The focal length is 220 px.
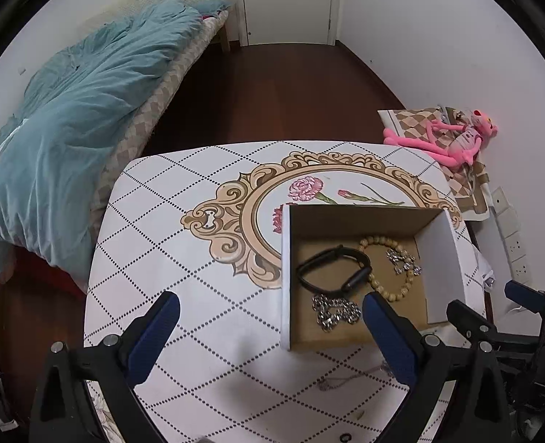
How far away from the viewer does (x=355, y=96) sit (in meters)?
1.17

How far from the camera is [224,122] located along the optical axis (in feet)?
3.39

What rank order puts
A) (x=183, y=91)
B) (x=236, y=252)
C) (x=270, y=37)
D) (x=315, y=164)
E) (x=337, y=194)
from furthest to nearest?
(x=270, y=37), (x=183, y=91), (x=315, y=164), (x=337, y=194), (x=236, y=252)

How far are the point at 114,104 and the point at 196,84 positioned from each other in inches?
49.12

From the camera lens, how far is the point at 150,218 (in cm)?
27.0

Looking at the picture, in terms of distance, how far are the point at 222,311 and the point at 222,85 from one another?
1448 mm

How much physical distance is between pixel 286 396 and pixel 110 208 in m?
0.35

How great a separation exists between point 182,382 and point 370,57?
1.90 meters

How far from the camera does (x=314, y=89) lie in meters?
1.19

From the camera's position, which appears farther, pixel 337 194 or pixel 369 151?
pixel 369 151

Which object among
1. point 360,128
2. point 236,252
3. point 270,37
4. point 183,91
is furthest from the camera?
point 270,37

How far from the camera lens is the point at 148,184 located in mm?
299

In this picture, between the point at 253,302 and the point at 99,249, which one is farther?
the point at 99,249

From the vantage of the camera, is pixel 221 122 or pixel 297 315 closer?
pixel 297 315

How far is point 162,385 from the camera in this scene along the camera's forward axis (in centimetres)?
17.3

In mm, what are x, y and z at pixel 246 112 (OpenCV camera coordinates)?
(-135, -576, 1072)

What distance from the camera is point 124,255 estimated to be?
0.806 feet

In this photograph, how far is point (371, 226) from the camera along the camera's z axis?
22.2cm

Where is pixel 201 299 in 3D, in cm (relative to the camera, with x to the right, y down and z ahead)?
(-7.7, 8.4, 22.2)

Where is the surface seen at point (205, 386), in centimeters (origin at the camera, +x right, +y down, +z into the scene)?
(-6.9, 17.0, 17.7)

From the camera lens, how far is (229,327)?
0.21 meters

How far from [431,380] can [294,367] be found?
176 millimetres

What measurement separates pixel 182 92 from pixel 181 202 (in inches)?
53.53
